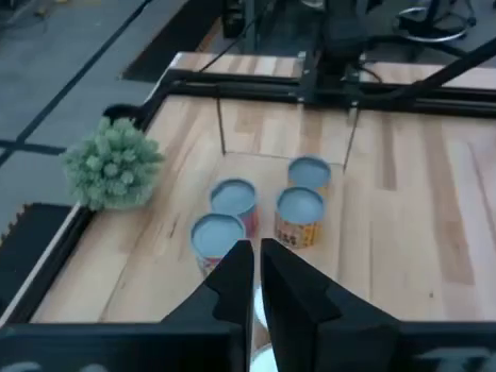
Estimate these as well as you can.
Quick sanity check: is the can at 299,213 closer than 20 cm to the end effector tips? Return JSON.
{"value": false}
